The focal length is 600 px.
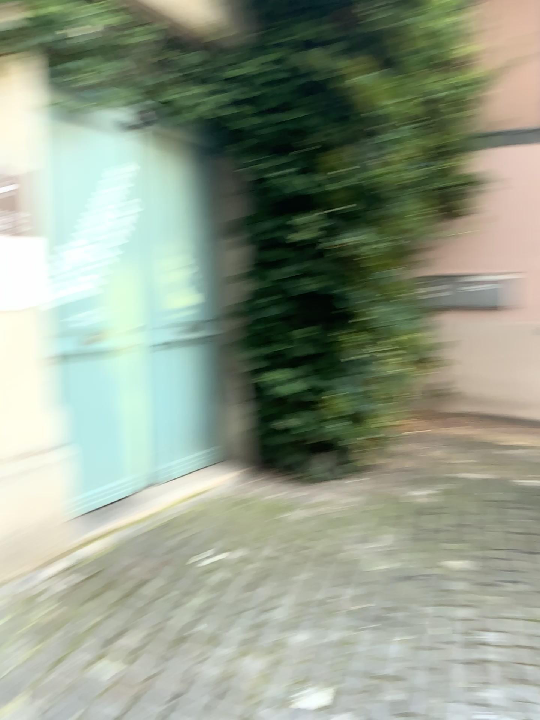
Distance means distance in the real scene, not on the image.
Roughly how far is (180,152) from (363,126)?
42.6 inches

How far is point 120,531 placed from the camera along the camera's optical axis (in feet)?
9.98

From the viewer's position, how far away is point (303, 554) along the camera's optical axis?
277cm

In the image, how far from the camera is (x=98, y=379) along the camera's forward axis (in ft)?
10.8

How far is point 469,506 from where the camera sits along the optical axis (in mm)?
3420

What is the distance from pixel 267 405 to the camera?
387 centimetres

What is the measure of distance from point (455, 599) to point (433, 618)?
0.20m

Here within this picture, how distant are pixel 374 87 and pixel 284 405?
1997mm

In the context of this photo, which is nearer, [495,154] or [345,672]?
[345,672]

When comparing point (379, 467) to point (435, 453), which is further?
point (435, 453)

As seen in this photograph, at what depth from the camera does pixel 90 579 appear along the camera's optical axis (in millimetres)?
2553

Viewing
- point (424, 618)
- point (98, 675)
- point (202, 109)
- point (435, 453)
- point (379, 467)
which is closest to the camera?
point (98, 675)

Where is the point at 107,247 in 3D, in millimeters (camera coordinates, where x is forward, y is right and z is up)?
(3324, -902, 582)

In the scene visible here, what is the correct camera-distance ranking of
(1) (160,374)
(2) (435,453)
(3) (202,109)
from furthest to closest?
(2) (435,453) → (1) (160,374) → (3) (202,109)

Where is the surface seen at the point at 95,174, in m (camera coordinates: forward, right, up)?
(3.23, -0.94, 0.96)

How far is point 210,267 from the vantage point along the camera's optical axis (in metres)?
3.51

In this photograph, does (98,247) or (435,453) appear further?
(435,453)

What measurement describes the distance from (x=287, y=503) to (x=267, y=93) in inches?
93.5

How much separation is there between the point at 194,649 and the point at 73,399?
165 cm

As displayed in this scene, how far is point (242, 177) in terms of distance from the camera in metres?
3.58

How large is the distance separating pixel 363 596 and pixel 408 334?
5.44 ft

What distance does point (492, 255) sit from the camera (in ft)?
11.6

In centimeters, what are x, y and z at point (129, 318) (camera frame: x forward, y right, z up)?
(334, -78, 19)
